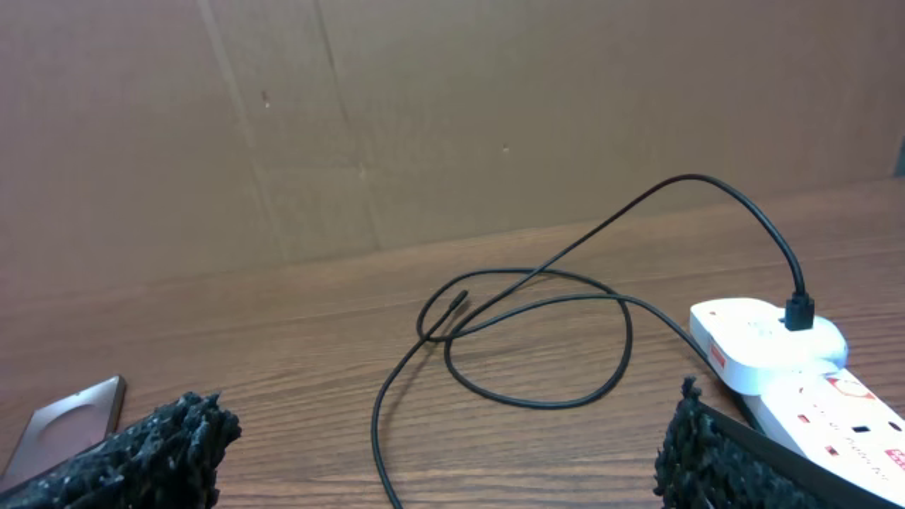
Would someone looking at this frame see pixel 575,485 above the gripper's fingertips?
No.
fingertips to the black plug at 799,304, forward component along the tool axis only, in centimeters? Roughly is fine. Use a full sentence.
The fingertips would draw level with the black plug at 799,304 after a forward move of 17 cm.
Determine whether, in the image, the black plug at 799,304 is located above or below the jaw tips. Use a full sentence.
The black plug at 799,304 appears above the jaw tips in the image.
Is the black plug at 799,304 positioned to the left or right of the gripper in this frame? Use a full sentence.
The black plug at 799,304 is positioned to the gripper's right.
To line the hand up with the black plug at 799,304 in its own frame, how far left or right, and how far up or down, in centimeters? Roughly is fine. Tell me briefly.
You'd move 21 cm to the right and 7 cm down.
